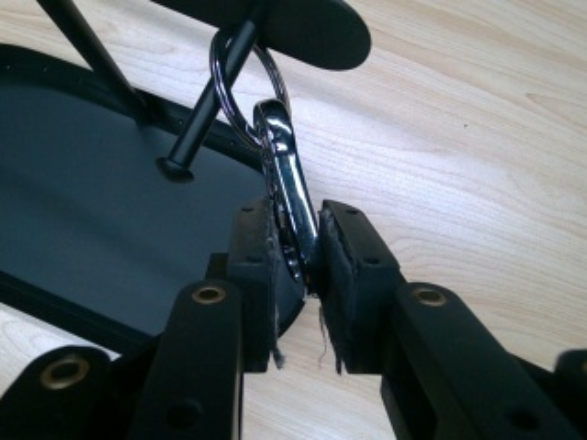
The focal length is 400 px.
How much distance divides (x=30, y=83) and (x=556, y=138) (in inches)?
14.84

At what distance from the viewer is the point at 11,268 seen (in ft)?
0.835

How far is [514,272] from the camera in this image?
11.11 inches

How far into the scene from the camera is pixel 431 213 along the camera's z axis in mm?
283

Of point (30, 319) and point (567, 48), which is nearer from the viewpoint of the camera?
point (30, 319)

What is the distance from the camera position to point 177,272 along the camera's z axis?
0.263 metres

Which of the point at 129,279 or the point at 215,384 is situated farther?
the point at 129,279

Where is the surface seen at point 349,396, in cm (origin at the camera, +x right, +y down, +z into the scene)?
(3.6, 11.6, 26.3)

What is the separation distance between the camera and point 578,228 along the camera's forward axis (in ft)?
0.951

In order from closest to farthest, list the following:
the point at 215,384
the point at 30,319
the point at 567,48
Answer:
the point at 215,384, the point at 30,319, the point at 567,48

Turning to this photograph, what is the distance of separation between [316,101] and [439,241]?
0.129 m

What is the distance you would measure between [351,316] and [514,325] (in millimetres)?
246

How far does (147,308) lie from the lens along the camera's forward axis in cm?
25.8

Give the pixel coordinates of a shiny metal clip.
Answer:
[290,197]

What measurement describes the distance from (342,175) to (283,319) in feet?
0.350

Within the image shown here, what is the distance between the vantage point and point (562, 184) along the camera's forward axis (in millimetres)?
293

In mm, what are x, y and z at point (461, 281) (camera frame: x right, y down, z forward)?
(113, 42, 278)

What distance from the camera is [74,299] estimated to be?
255mm
